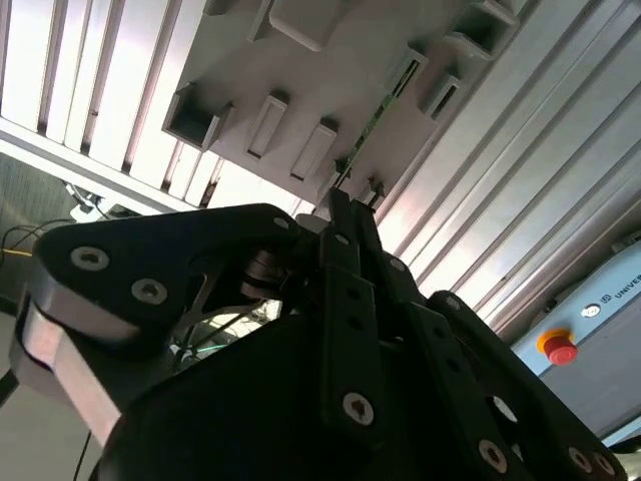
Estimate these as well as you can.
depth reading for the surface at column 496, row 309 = 0.449m.
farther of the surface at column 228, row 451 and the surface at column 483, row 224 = The surface at column 483, row 224.
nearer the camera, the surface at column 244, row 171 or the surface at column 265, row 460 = The surface at column 265, row 460.
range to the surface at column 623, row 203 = 0.372m.
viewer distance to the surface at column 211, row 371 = 0.070m.
